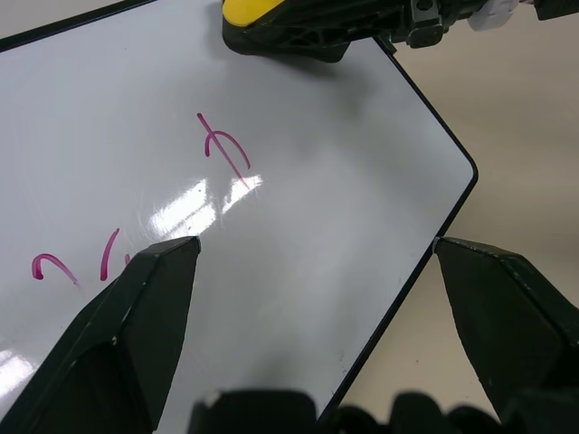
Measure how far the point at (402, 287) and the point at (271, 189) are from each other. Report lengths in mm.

89

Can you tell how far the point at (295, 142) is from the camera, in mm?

189

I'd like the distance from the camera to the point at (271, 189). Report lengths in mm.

174

